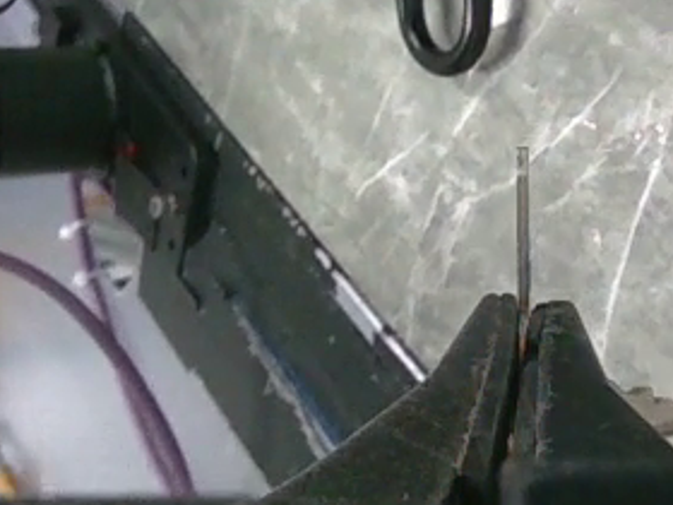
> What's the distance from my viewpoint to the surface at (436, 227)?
The depth is 0.349 metres.
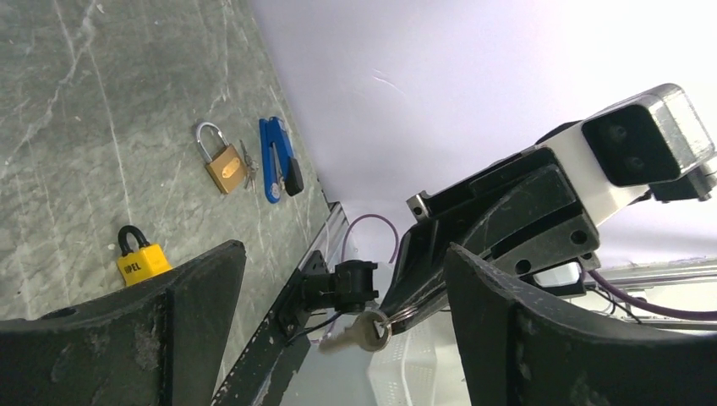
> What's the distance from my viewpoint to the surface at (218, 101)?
The depth is 0.563 metres.
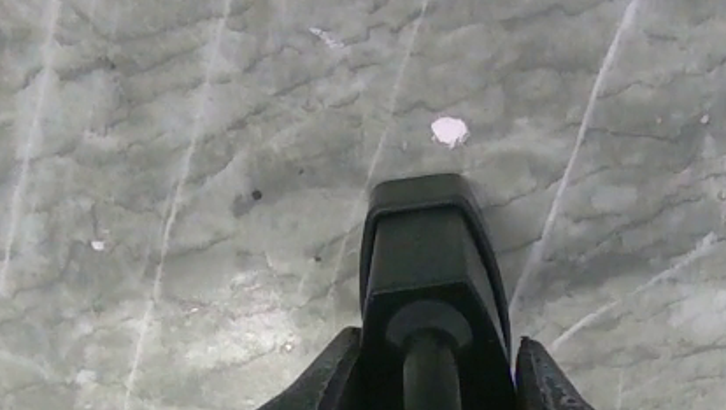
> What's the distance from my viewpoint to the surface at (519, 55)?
The depth is 0.152 metres.
